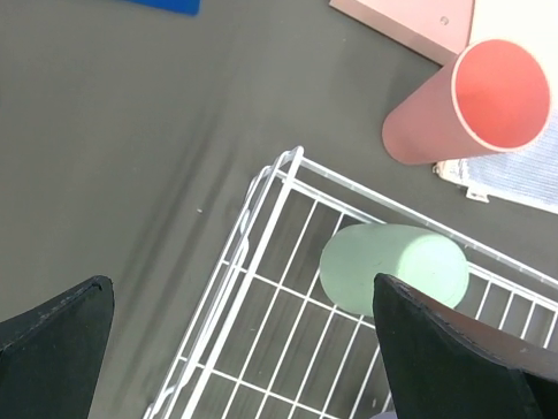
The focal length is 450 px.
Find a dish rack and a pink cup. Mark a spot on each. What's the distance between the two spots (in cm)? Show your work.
Dish rack: pixel (274, 380), depth ≈ 41.4 cm
Pink cup: pixel (483, 106), depth ≈ 38.3 cm
Offset in the image plane ≈ 30.3 cm
Depth offset = 41.4 − 38.3 = 3.1 cm
Straight-line distance = √(offset in the image plane² + depth offset²) = √(30.3² + 3.1²) = 30.5 cm
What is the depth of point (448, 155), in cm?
37.5
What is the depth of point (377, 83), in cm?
45.0
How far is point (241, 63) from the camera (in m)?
0.42
